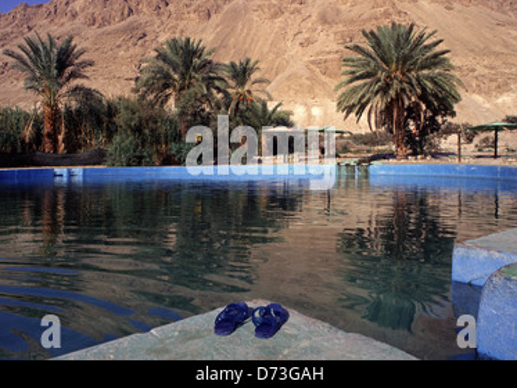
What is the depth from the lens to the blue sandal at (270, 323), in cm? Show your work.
Edges: (251, 317), (289, 317)
Physical size parallel to the image plane ≈ 22.2 cm
Size in the image = 289 − 251 = 38 px
Focal length ≈ 450 px
Depth = focal length × physical size ÷ size in the image = 450 × 22.2 ÷ 38 = 262.9 cm
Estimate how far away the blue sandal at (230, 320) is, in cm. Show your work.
Edges: (246, 303), (215, 334)
Physical size parallel to the image plane ≈ 25.7 cm
Size in the image = √((246 − 215)² + (334 − 303)²) = 44 px
Depth = focal length × physical size ÷ size in the image = 450 × 25.7 ÷ 44 = 262.8 cm
